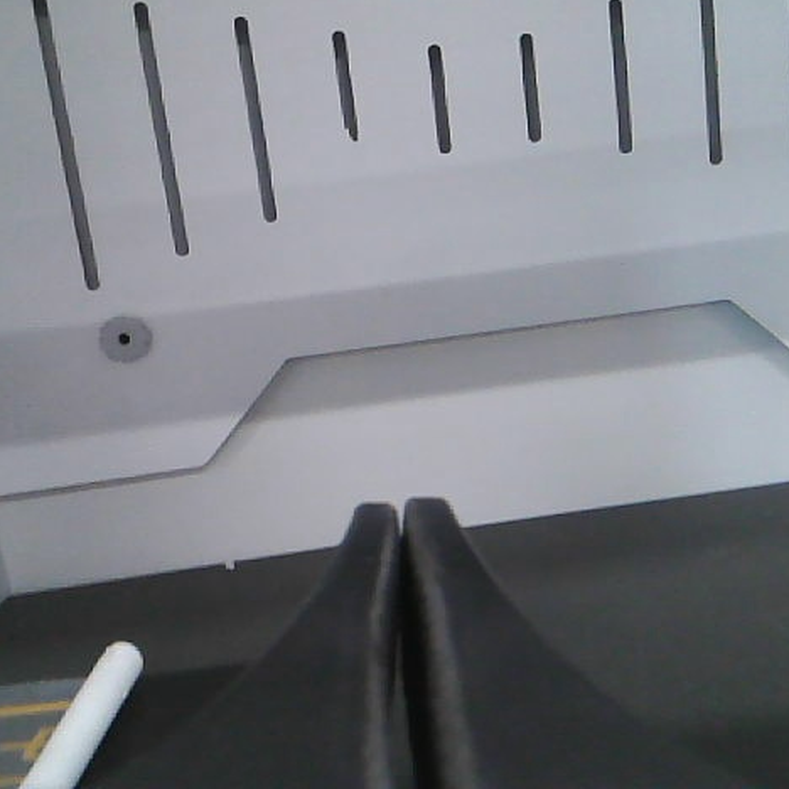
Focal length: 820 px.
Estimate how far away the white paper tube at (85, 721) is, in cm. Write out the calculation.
Physical size ~ 3.2 cm
Endpoints: (68, 710), (104, 733)
Size in pixels = sqrt((104 - 68)**2 + (733 - 710)**2) = 43 px
Distance from the camera = focal length * physical size / size in pixels = 820 * 3.2 / 43 = 61.0 cm
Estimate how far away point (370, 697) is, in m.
0.070
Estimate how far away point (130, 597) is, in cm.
91.7
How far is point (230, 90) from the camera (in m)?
0.861
